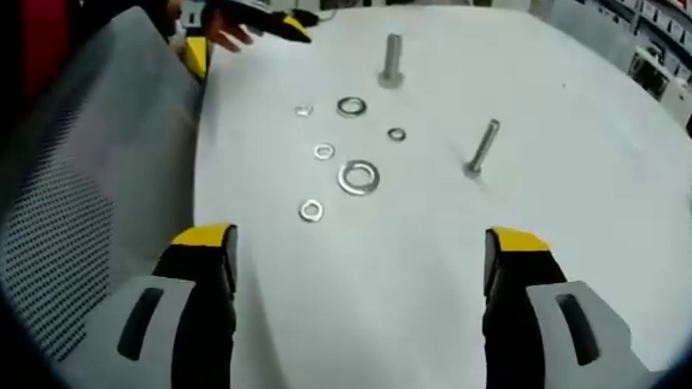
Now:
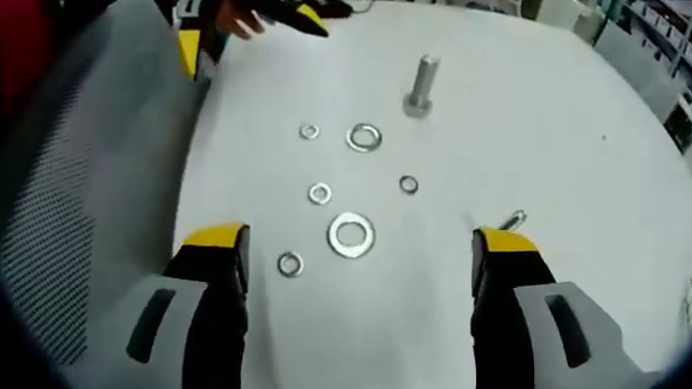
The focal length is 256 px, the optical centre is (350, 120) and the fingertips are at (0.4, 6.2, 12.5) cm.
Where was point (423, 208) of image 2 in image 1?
[414, 153]
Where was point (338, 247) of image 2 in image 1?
[349, 188]
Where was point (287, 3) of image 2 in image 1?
[274, 15]
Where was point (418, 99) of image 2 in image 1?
[391, 71]
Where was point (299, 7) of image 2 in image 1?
[285, 18]
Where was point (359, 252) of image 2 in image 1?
[368, 188]
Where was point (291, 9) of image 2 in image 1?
[278, 20]
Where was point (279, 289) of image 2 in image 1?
[292, 246]
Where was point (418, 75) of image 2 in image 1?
[388, 50]
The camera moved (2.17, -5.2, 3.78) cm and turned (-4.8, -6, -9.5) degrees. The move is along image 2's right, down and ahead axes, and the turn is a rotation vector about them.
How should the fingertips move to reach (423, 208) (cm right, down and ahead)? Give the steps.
In image 1: (414, 153)
Lens distortion: too large to triangulate
Depth: about 19.5 cm
Right of the camera: about 6.0 cm
Down from the camera: about 7.3 cm
Offset = (right, down, depth) - fingertips = (6.0, 7.3, 19.5) - (0.4, 6.2, 12.5) = (5.6, 1.1, 7.0) cm
Between the fingers? no
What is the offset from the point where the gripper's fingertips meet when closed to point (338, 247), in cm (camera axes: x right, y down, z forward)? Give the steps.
In image 1: (349, 188)
Lens distortion: too large to triangulate
Depth: about 16.9 cm
Right of the camera: about -0.9 cm
Down from the camera: about 9.2 cm
Offset = (right, down, depth) - fingertips = (-0.9, 9.2, 16.9) - (0.4, 6.2, 12.5) = (-1.3, 3.0, 4.4) cm
Between the fingers? no
